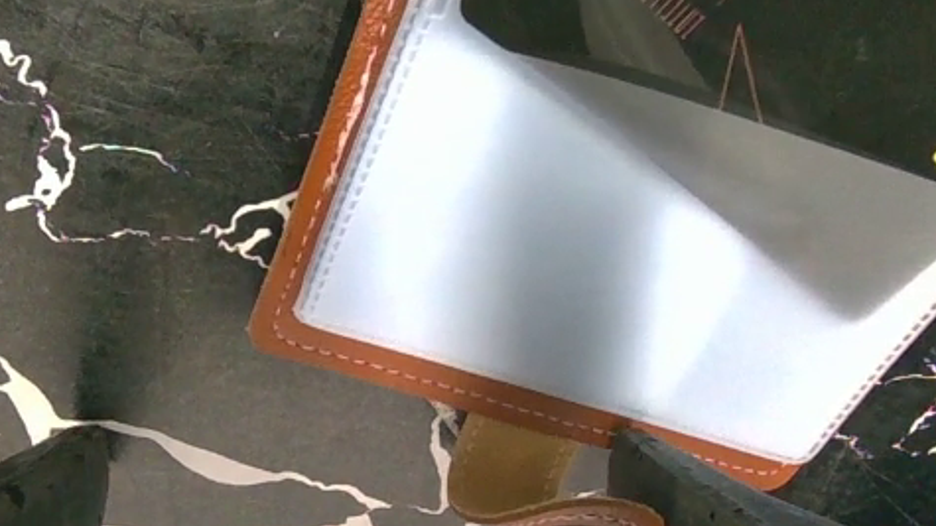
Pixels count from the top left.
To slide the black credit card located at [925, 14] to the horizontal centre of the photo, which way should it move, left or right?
Left
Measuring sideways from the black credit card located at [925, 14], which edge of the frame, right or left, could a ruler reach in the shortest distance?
Right
